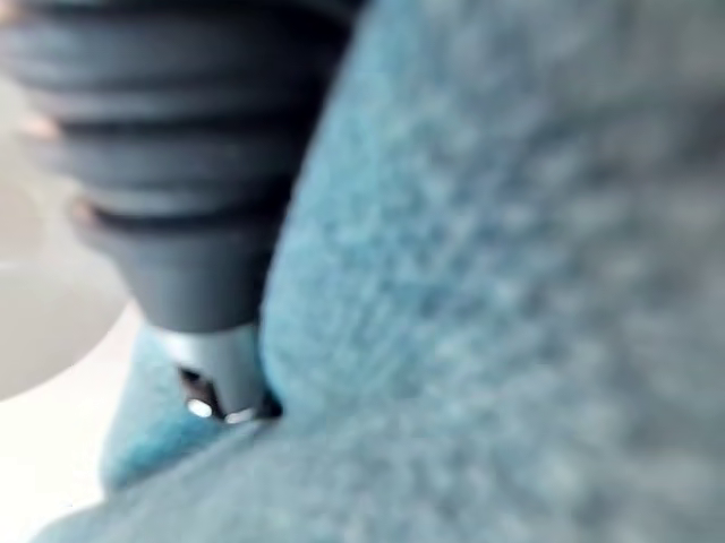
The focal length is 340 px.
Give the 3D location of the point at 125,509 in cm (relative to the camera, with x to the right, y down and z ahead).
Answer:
(-6.5, 6.5, 9.7)

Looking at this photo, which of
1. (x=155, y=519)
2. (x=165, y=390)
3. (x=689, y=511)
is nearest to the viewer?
(x=689, y=511)

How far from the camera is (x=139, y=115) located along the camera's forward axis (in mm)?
83

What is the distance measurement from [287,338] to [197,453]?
4.4 cm

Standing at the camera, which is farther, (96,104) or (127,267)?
(127,267)

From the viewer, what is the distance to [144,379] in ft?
0.35

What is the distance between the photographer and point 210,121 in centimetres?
8.1

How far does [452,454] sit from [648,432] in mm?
16

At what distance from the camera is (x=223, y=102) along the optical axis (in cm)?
6.5

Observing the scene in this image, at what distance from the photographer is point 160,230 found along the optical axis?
3.63 inches

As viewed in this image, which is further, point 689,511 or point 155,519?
point 155,519

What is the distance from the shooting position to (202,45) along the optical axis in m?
0.04

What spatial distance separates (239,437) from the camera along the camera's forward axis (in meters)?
0.09

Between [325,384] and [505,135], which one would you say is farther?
[325,384]

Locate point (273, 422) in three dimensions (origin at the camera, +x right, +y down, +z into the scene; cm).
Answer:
(-2.1, 3.7, 9.0)

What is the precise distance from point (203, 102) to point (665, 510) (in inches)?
3.34

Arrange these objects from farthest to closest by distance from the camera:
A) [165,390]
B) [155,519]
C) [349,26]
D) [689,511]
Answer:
[165,390] > [155,519] > [349,26] > [689,511]

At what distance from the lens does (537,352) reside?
0.105 ft

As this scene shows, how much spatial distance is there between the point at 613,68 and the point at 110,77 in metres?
0.10

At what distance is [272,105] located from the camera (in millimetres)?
64

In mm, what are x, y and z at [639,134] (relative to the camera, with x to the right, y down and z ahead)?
(54, -28, 63)

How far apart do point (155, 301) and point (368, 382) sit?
0.218 ft

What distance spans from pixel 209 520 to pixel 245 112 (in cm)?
8.3
